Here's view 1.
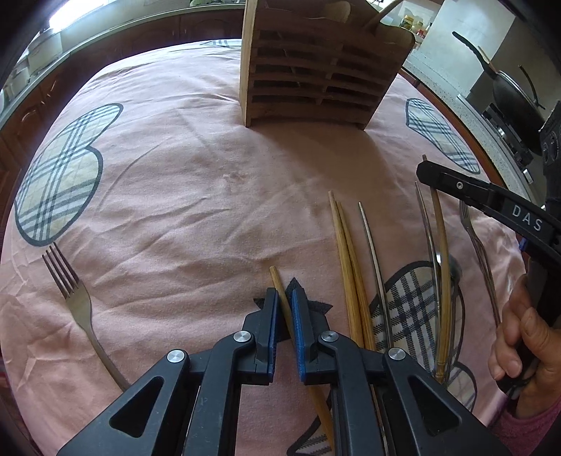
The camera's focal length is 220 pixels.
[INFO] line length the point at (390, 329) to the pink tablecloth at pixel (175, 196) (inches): 7
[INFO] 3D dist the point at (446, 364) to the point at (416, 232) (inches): 5
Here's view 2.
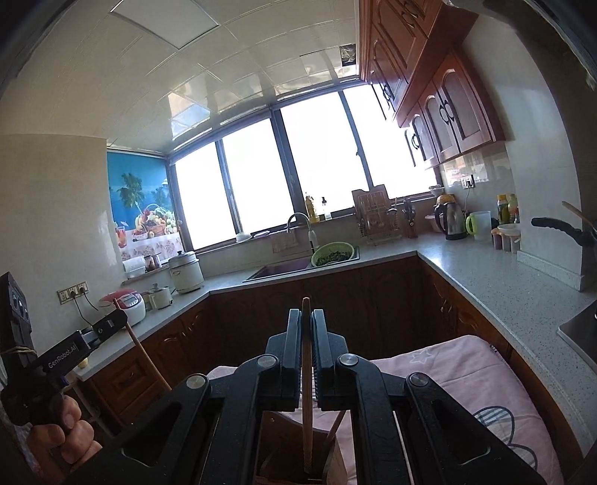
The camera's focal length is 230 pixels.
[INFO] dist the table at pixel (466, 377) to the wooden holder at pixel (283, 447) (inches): 15
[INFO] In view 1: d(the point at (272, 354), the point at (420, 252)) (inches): 6
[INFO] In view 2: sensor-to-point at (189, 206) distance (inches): 92
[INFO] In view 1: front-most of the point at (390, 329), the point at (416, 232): point at (390, 329)
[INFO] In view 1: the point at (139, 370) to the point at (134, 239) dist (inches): 3
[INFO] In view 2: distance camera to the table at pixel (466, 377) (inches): 13
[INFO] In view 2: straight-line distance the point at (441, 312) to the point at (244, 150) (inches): 85
